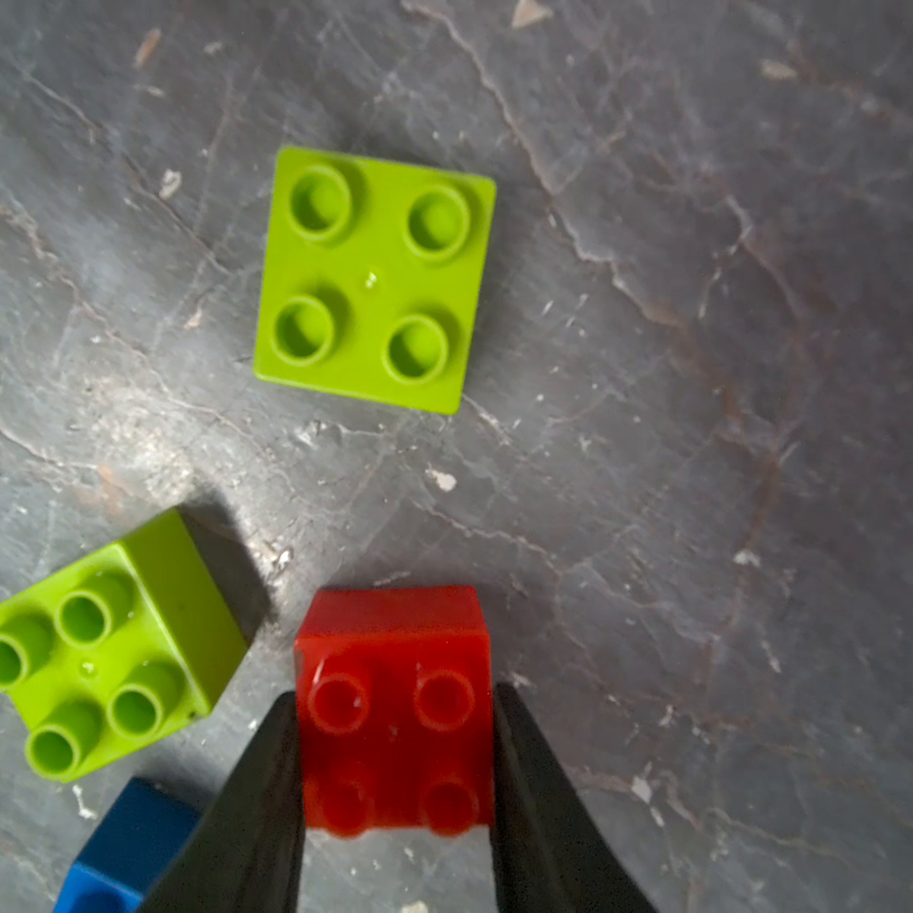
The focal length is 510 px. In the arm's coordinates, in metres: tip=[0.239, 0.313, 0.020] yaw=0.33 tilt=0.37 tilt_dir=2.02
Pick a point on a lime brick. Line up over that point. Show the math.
Lime brick: at (373, 276)
Where the gripper would land: (395, 737)
Error right in the picture: about -0.004 m
Error up in the picture: about 0.075 m
Picture right, in the arm's axes = (cos(yaw), sin(yaw)) = (cos(0.33), sin(0.33)) = (0.946, 0.324)
Picture up, in the arm's axes = (-sin(yaw), cos(yaw)) = (-0.324, 0.946)
Move = error right * picture right + error up * picture up = -0.004 * (0.946, 0.324) + 0.075 * (-0.324, 0.946) = (-0.028, 0.070) m
Goal = tip + move = (0.239, 0.313) + (-0.028, 0.070) = (0.211, 0.383) m
Distance to move = sqrt((-0.028)^2 + 0.070^2) = 0.075 m
Lined up before moving (within 0.02 m)? 0.075 >= 0.02, so no
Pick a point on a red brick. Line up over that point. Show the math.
Red brick: at (392, 632)
Where the gripper would land: (395, 737)
Error right in the picture: about 0.000 m
Error up in the picture: about 0.024 m
Picture right, in the arm's axes = (cos(yaw), sin(yaw)) = (cos(0.33), sin(0.33)) = (0.946, 0.324)
Picture up, in the arm's axes = (-sin(yaw), cos(yaw)) = (-0.324, 0.946)
Move = error right * picture right + error up * picture up = 0.000 * (0.946, 0.324) + 0.024 * (-0.324, 0.946) = (-0.008, 0.023) m
Goal = tip + move = (0.239, 0.313) + (-0.008, 0.023) = (0.231, 0.336) m
Distance to move = sqrt((-0.008)^2 + 0.023^2) = 0.024 m
Lined up before moving (within 0.02 m)? 0.024 >= 0.02, so no
